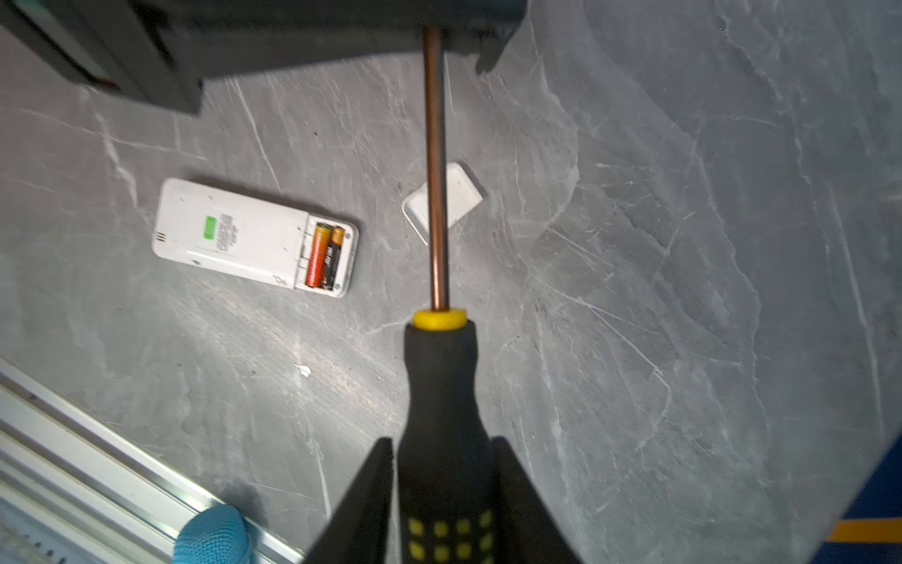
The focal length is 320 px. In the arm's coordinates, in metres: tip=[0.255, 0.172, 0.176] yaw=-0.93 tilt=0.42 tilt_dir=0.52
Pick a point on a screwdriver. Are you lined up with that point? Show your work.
Screwdriver: pixel (465, 525)
Going straight down, the gripper lands at: (437, 454)
Error right in the image ≈ 0.005 m
Error up in the image ≈ -0.001 m
Image right, in the arm's axes = (cos(yaw), sin(yaw)) = (cos(-0.93), sin(-0.93)) = (0.598, -0.802)
Image up, in the arm's axes = (-sin(yaw), cos(yaw)) = (0.802, 0.598)
Move = error right × image right + error up × image up = 0.005 × (0.598, -0.802) + (-0.001) × (0.802, 0.598) = (0.002, -0.005) m
Target = tip + move = (0.255, 0.172) + (0.002, -0.005) = (0.257, 0.167) m
Distance to move = √(0.002² + (-0.005)²) = 0.005 m
Lined up (within 0.02 m)? 0.005 < 0.02, so yes
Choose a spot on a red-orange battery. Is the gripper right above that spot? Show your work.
Red-orange battery: pixel (324, 230)
Going straight down, the gripper lands at: (437, 454)
Error right in the image ≈ -0.075 m
Error up in the image ≈ 0.073 m
Image right, in the arm's axes = (cos(yaw), sin(yaw)) = (cos(-0.93), sin(-0.93)) = (0.598, -0.802)
Image up, in the arm's axes = (-sin(yaw), cos(yaw)) = (0.802, 0.598)
Move = error right × image right + error up × image up = -0.075 × (0.598, -0.802) + 0.073 × (0.802, 0.598) = (0.014, 0.104) m
Target = tip + move = (0.255, 0.172) + (0.014, 0.104) = (0.269, 0.276) m
Distance to move = √(0.014² + 0.104²) = 0.105 m
Lined up (within 0.02 m)? 0.105 ≥ 0.02, so no
